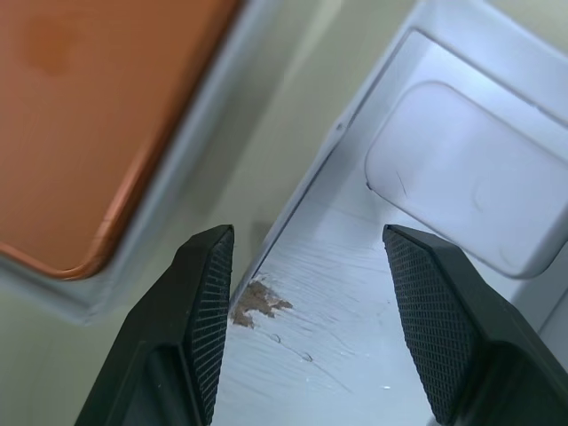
What's the distance from my viewpoint to the white rectangular lid near column 470, row 173 (centimetres)?
Answer: Estimated at 11.5 cm.
Does the spot at column 185, row 315 lie farther from the camera than the spot at column 157, row 142? Write 1 for yes and 0 for no.
Answer: 0
What's the depth to the spot at column 412, row 113 (centimetres)?
Answer: Estimated at 11.5 cm.
Roughly how much farther back than the spot at column 106, row 265 is the spot at column 258, row 95 (centimetres)?
Answer: by 2.1 cm
